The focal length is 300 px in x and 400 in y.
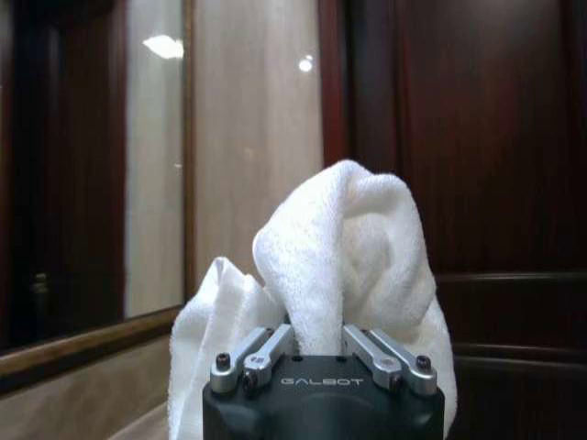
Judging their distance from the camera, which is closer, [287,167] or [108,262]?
[287,167]

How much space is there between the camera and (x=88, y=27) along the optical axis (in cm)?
133.8

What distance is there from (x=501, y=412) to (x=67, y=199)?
1.737 metres

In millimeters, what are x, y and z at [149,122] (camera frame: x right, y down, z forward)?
(-547, -284, 1100)

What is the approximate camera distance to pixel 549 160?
743 millimetres

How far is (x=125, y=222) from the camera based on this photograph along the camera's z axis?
1.107 metres

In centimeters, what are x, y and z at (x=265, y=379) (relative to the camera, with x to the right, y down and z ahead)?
(-1.3, 5.0, 12.5)

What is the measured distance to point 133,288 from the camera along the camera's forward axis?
1.073 meters

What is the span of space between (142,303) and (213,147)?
490 millimetres

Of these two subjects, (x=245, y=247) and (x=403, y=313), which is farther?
(x=245, y=247)

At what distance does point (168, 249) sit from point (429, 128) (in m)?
0.901

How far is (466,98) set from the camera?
81.7 cm

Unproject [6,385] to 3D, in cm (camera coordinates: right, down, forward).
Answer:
(-45.6, 19.1, 46.6)

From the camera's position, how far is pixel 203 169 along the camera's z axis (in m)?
1.007

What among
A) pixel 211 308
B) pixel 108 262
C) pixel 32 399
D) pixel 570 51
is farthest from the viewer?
pixel 108 262

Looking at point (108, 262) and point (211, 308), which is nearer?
point (211, 308)

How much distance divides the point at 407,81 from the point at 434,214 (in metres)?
0.306

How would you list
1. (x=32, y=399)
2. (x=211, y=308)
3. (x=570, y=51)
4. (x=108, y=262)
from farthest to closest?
(x=108, y=262), (x=570, y=51), (x=32, y=399), (x=211, y=308)

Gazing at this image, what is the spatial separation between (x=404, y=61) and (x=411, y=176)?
26.2 centimetres

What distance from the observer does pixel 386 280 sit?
0.214m

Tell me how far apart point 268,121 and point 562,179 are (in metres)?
0.798

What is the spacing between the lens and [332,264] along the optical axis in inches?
7.47

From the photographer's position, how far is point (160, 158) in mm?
1078
